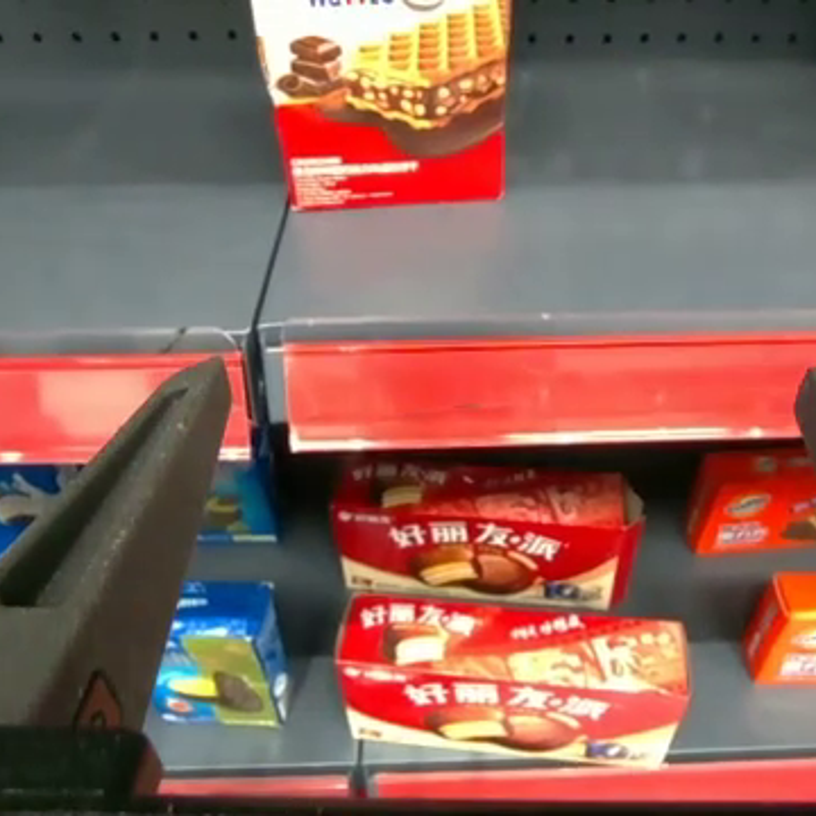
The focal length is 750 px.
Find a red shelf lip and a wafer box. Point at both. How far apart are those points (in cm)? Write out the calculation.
Red shelf lip: at (386, 395), depth: about 25.7 cm
Wafer box: at (386, 69), depth: about 28.2 cm
Gap in the image plane: about 12.4 cm
Depth gap = 28.2 - 25.7 = 2.5 cm
Total distance = sqrt(gap in the image plane^2 + depth gap^2) = sqrt(12.4^2 + 2.5^2) = 12.6 cm
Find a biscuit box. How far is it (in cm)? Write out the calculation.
Location: (551, 683)
Edges: (338, 664), (688, 696)
Span in pixels = sqrt((688 - 338)^2 + (696 - 664)^2) = 351 px
Actual span: about 21.8 cm
Depth = focal length * actual span / span in pixels = 750 * 21.8 / 351 = 46.6 cm
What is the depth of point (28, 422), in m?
0.257
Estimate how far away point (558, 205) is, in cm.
32.2
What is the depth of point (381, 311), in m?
0.261
